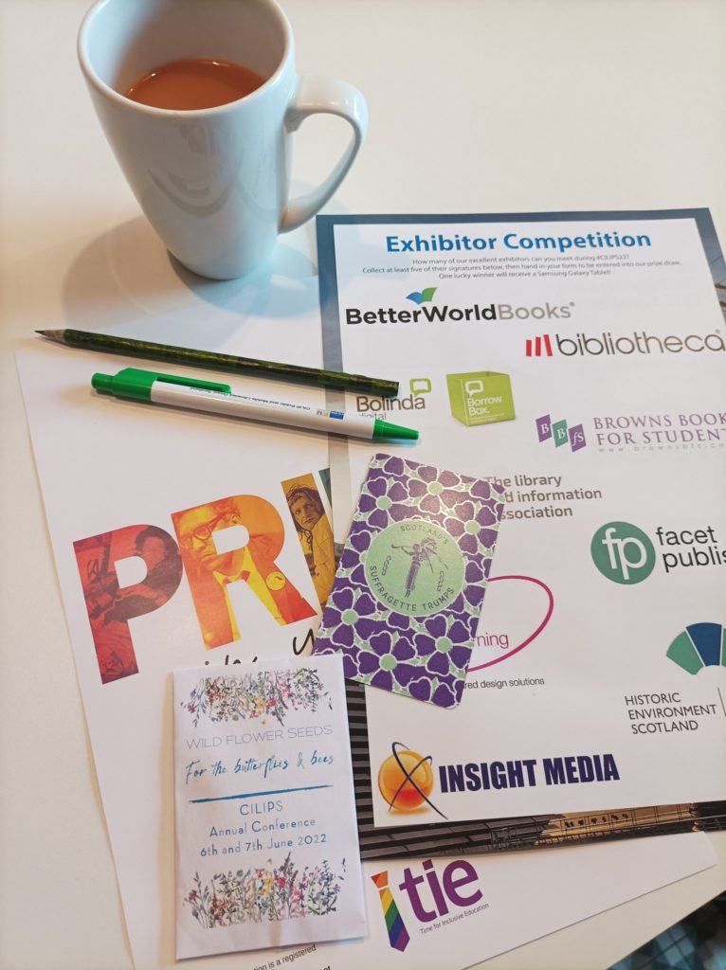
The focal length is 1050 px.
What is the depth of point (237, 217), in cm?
43.9
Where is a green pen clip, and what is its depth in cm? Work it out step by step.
Pixel: (145, 383)
Opposite edges: (91, 382), (229, 386)
Apparent size = √((229 − 91)² + (386 − 382)²) = 138 px
Actual size ≈ 6.0 cm
Distance from the camera = focal length × actual size ÷ apparent size = 1050 × 6.0 ÷ 138 = 45.7 cm
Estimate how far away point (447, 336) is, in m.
0.477
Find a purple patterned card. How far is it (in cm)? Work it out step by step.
Pixel: (412, 579)
Opposite edges: (391, 690), (434, 469)
Apparent size = √((434 − 391)² + (690 − 469)²) = 225 px
Actual size ≈ 9.2 cm
Distance from the camera = focal length × actual size ÷ apparent size = 1050 × 9.2 ÷ 225 = 42.9 cm
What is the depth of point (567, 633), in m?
0.426
